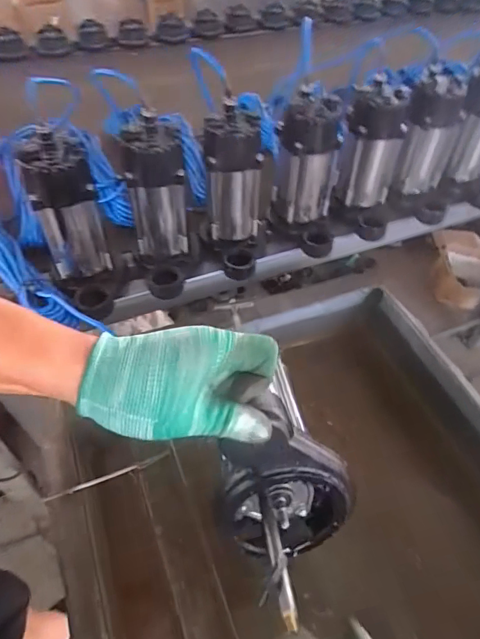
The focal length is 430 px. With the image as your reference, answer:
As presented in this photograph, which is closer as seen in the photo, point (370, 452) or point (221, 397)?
point (221, 397)

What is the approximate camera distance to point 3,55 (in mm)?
1270

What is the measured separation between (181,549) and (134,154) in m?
0.507

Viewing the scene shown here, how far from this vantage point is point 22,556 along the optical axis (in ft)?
3.817

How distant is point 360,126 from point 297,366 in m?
0.449

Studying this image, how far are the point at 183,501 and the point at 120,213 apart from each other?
555 millimetres

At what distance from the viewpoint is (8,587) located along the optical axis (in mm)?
621

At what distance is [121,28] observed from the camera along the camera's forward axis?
136.3 cm

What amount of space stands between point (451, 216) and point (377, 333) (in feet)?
1.025

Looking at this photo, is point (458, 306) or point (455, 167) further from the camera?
point (458, 306)

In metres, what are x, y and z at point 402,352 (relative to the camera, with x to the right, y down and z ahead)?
(0.310, 0.063, 0.833)

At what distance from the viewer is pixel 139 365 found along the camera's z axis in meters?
0.279

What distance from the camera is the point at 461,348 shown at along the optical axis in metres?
1.629

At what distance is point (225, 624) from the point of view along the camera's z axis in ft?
1.421

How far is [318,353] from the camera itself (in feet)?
2.821

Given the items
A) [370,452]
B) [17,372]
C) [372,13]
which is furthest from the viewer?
[372,13]

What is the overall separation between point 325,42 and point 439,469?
155.7 centimetres

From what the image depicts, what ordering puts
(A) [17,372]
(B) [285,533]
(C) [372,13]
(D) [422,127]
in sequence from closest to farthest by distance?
(A) [17,372] < (B) [285,533] < (D) [422,127] < (C) [372,13]

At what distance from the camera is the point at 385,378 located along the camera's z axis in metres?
0.852

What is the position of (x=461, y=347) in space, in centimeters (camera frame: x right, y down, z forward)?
(82.8, 10.6, 162.8)

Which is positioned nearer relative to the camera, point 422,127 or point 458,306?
point 422,127

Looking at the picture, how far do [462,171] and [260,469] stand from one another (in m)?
0.825

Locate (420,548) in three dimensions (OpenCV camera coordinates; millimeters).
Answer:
(315, 400, 758)
